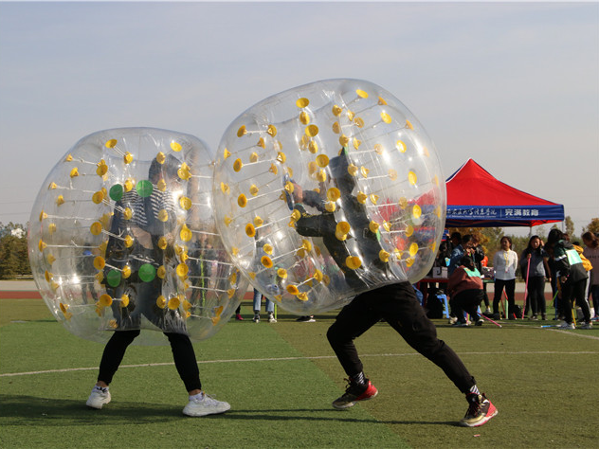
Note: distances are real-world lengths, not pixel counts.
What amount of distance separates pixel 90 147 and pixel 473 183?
13.2 metres

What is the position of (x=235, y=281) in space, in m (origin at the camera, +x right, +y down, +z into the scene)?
(-0.50, 0.45, 5.48)

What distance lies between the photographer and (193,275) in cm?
521

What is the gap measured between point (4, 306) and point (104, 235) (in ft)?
52.7

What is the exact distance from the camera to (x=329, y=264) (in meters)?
4.68

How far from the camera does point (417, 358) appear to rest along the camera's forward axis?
834cm

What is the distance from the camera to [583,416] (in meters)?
5.32

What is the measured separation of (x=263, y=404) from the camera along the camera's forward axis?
19.3 feet

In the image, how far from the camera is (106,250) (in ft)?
16.9

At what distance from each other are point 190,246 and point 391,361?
384cm

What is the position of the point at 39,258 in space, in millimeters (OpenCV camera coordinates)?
(-2022, 261, 5403)

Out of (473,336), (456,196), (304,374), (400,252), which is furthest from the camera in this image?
(456,196)

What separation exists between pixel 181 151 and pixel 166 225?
25.5 inches

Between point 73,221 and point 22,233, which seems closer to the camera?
point 73,221

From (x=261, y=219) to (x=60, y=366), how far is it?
4677 mm

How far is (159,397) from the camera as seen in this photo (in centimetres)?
626

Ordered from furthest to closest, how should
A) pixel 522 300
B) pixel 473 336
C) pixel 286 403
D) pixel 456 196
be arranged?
pixel 522 300 → pixel 456 196 → pixel 473 336 → pixel 286 403

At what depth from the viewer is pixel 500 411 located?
18.1ft

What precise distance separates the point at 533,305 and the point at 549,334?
3.82 metres

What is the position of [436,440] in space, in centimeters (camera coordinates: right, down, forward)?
(92, 146, 468)

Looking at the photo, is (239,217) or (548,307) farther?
(548,307)

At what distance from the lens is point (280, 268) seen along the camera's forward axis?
4.79 meters

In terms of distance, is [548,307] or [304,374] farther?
[548,307]
